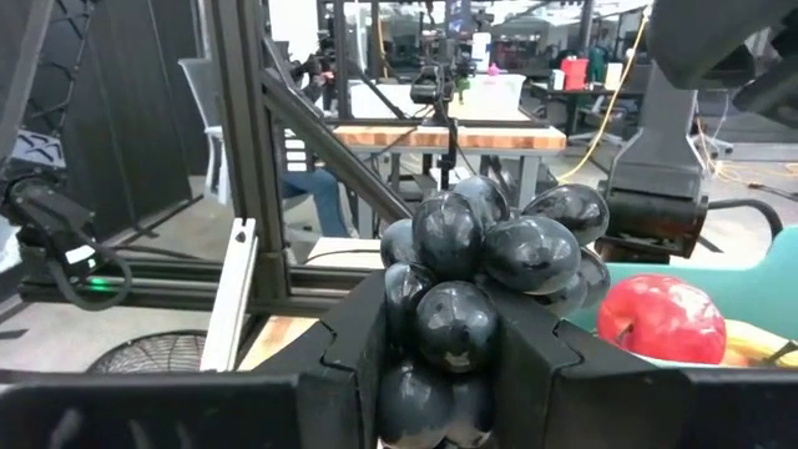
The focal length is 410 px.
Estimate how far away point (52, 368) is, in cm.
150.6
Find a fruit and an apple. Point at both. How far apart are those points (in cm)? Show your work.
Fruit: pixel (530, 256), depth: about 8.8 cm
Apple: pixel (661, 318), depth: about 27.7 cm
Gap in the image plane: about 16.5 cm
Depth gap = 27.7 - 8.8 = 18.9 cm
Distance = sqrt(gap in the image plane^2 + depth gap^2) = sqrt(16.5^2 + 18.9^2) = 25.1 cm
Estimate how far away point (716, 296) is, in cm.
35.1
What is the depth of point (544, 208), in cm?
10.6
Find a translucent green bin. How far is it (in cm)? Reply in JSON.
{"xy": [752, 292], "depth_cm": 34.6}
